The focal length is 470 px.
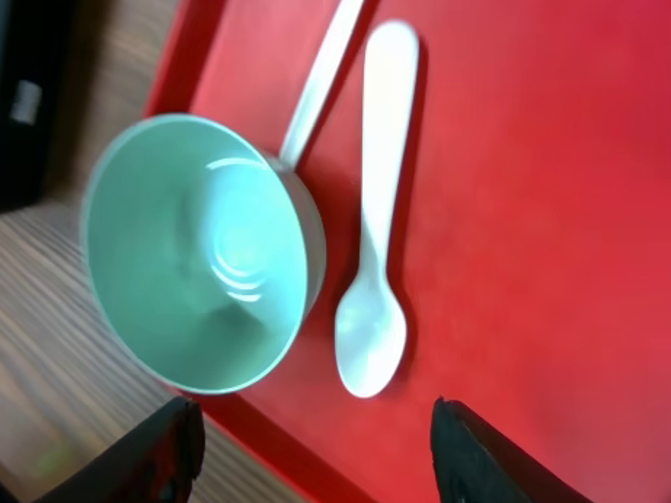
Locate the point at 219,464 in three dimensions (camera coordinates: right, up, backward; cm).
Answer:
(-6.9, -12.6, -27.8)

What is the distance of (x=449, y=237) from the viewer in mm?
206

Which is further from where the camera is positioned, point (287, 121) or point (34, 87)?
point (34, 87)

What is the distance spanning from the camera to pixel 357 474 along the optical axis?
24.1cm

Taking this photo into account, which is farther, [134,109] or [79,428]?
[79,428]

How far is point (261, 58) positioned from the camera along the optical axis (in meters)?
0.225

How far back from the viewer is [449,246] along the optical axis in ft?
0.677

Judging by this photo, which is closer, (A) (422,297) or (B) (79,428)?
(A) (422,297)

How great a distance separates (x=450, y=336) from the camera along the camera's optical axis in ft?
0.696

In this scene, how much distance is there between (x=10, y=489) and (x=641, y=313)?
449mm

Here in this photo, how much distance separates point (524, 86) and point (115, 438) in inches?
12.39

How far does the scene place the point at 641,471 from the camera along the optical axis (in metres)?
0.192

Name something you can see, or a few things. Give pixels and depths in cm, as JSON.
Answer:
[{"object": "spoon", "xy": [379, 234], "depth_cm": 20.5}]

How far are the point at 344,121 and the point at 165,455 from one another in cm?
17.0

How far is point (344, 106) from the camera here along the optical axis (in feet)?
0.699

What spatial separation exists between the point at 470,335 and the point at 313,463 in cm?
10.9

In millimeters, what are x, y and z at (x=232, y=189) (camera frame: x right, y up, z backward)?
(-52, 31, -236)

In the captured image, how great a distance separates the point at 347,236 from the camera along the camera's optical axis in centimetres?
22.3
